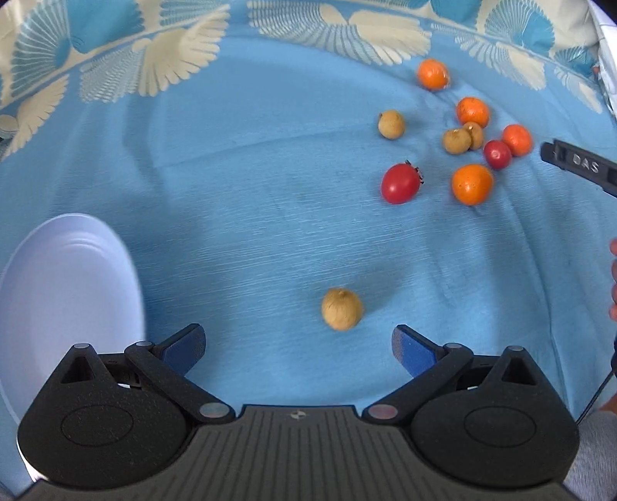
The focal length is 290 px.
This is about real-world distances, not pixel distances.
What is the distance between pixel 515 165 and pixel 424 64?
14.4cm

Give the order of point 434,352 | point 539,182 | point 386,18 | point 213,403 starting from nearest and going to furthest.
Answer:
point 213,403 → point 434,352 → point 539,182 → point 386,18

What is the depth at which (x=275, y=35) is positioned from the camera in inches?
10.61

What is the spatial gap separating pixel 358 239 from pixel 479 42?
45.5 centimetres

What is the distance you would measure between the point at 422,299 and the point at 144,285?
195 millimetres

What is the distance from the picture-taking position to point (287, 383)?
0.163 metres

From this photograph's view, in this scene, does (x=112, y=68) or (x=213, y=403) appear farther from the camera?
(x=112, y=68)

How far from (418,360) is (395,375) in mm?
67

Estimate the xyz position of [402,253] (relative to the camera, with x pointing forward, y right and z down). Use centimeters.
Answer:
(19.3, 7.1, -0.3)

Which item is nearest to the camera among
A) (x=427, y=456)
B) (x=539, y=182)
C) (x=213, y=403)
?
(x=427, y=456)

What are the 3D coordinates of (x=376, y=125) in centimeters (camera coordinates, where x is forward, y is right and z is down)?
(23.2, 6.7, -11.9)

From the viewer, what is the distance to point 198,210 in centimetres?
20.3

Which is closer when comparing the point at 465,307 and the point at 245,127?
the point at 465,307

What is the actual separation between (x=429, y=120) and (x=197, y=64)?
0.261m

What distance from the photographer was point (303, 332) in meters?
0.175

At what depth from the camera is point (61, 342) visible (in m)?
0.159

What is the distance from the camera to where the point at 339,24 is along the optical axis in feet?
0.944

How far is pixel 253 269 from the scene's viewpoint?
0.619 ft

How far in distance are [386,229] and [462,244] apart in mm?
64

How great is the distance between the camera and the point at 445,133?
222 millimetres

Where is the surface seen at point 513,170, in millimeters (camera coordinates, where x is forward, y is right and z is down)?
(222, 215, -89)

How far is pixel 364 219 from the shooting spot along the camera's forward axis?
0.662ft

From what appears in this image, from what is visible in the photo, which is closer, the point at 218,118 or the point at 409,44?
the point at 218,118
